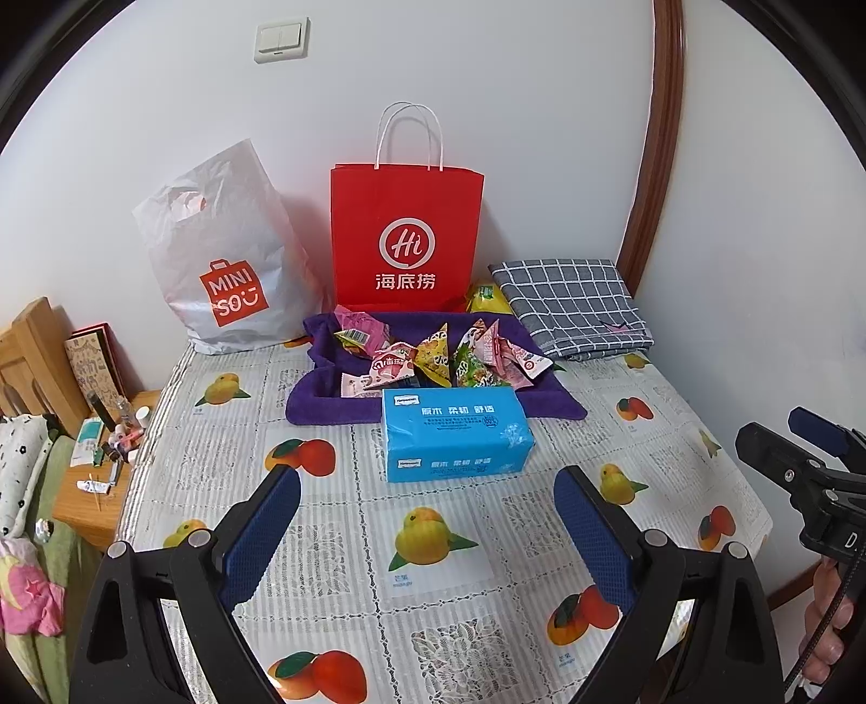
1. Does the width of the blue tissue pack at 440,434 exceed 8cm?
yes
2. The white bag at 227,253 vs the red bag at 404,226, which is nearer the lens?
white bag
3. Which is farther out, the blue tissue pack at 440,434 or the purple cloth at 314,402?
purple cloth
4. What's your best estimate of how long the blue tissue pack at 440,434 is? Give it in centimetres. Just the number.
15.2
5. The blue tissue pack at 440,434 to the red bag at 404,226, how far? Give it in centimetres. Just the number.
31.1
